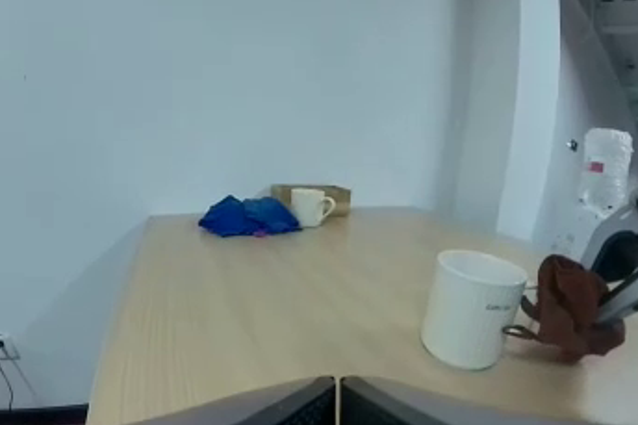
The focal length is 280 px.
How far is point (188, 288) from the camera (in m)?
0.359
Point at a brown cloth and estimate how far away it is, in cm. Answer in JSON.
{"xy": [570, 296], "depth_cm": 21.6}
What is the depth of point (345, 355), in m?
0.261
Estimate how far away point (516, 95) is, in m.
1.014
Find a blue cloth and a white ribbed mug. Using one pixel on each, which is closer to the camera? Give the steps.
Blue cloth: pixel (256, 216), depth ~ 62.0 cm
White ribbed mug: pixel (475, 296), depth ~ 21.0 cm
Depths: 21.0 < 62.0
Closer to the camera: white ribbed mug
